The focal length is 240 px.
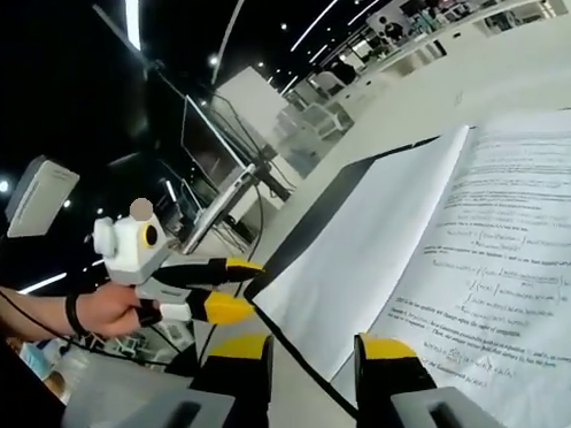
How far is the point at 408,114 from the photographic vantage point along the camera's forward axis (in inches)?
17.31

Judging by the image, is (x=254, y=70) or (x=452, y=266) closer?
(x=452, y=266)

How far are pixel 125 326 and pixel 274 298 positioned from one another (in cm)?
20.0

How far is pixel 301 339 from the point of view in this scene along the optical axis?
7.67 inches

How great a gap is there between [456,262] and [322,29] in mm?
5490

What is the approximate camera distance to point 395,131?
41.8 cm

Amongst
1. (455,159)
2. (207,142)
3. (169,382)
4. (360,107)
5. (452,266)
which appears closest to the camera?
(452,266)

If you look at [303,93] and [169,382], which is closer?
[169,382]

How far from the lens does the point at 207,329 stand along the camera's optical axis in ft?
1.33

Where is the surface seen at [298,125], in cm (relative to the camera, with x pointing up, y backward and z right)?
(139.3, -366.6, 18.0)

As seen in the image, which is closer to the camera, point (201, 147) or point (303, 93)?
point (201, 147)

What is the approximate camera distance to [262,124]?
4.25 m

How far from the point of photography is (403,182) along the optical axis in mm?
259

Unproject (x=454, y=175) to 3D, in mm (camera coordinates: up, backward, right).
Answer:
(39, -184, 155)

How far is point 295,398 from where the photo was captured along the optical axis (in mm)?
149

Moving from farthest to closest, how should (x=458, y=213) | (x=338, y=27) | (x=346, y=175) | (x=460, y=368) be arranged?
(x=338, y=27), (x=346, y=175), (x=458, y=213), (x=460, y=368)

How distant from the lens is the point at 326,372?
14.4cm

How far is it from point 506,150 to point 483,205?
72mm

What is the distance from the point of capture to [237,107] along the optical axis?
421.7 cm

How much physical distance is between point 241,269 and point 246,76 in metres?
5.04

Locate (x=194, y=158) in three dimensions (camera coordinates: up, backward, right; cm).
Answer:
(20.0, -80.7, -32.4)

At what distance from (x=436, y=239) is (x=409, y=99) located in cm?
52.2

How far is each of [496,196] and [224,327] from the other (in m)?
0.39
